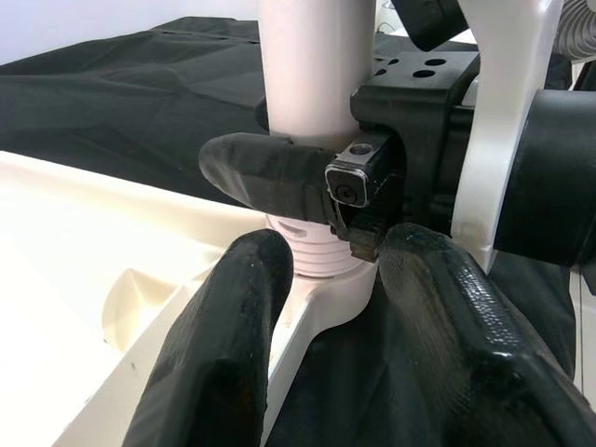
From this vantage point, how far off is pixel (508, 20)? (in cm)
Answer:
7.4 cm or so.
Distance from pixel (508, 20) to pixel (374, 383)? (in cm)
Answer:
Estimated: 13.9 cm.
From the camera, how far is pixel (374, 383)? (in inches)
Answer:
Roughly 6.3 in from the viewpoint.
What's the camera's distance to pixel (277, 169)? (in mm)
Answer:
Estimated at 114 mm.
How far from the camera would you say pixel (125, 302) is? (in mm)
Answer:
Its depth is about 179 mm.
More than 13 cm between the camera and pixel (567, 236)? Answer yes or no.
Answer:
No.
